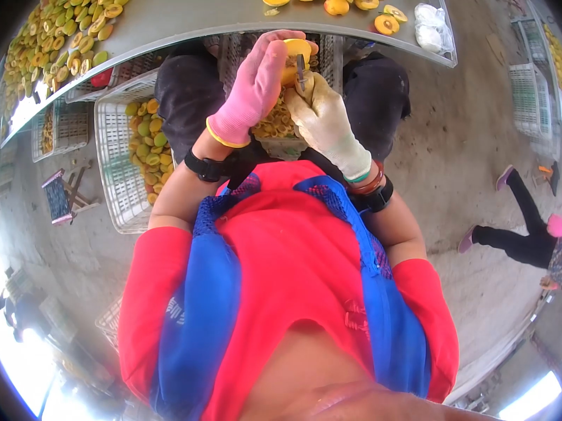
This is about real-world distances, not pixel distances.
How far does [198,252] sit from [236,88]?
18.8 centimetres

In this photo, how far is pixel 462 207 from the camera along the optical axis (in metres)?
0.92

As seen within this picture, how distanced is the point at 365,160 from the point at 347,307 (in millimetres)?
187

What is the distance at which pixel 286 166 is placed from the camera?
1.382 ft

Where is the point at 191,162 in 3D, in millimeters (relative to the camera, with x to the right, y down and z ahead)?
(-127, -67, 280)

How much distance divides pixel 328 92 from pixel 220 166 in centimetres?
17.6

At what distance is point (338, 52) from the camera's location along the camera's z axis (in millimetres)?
481

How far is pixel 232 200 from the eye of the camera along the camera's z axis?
0.34 meters

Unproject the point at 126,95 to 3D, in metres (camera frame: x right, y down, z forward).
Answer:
(-0.613, -0.442, 0.587)

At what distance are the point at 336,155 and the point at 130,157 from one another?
33.97 inches

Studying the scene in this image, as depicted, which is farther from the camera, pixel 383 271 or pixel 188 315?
pixel 383 271

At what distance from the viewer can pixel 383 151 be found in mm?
413

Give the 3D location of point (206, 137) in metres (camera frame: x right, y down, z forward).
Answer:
(-0.101, -0.097, 0.265)

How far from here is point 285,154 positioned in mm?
834

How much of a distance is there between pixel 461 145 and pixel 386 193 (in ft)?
3.34

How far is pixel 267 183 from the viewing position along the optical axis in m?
0.39

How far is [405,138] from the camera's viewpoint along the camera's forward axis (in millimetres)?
821

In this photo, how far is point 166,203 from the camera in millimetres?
299

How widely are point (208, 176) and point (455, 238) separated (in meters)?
1.37
